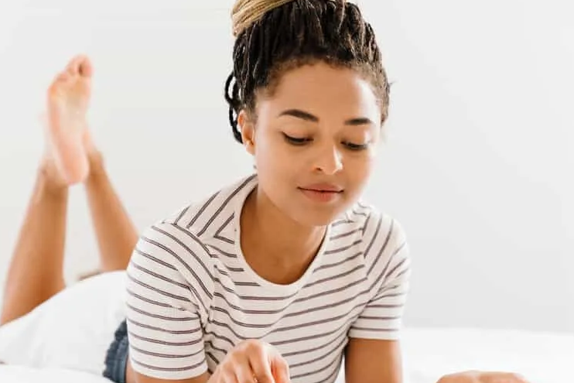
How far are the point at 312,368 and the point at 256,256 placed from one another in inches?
7.3

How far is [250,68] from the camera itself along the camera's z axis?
1.16m

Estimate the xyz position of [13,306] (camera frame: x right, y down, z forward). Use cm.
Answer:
(-53, 22, 188)

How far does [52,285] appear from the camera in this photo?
1956mm

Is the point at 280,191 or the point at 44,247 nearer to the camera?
the point at 280,191

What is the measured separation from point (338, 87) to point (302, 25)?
0.09 m

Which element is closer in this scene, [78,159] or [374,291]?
[374,291]

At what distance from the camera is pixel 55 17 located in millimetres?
3241

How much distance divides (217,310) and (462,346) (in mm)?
701

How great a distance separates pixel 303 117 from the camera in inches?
42.9

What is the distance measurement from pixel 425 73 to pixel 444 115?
5.6 inches

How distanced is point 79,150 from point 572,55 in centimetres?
170

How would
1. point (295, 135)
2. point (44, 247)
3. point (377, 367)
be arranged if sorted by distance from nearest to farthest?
point (295, 135) → point (377, 367) → point (44, 247)

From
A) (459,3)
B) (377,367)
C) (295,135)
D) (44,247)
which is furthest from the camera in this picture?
(459,3)

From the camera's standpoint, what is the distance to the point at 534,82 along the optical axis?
305cm

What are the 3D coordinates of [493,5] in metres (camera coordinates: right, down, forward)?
(0.63, -0.57, 3.05)

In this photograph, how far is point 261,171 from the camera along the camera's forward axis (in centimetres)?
114

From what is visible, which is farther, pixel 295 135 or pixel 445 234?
pixel 445 234

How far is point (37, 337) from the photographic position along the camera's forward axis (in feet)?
5.54

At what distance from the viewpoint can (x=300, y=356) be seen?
130cm

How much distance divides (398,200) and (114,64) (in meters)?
1.03

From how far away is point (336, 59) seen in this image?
112 cm

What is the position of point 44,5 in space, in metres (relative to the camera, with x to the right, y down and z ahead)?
(-0.80, -0.62, 3.24)
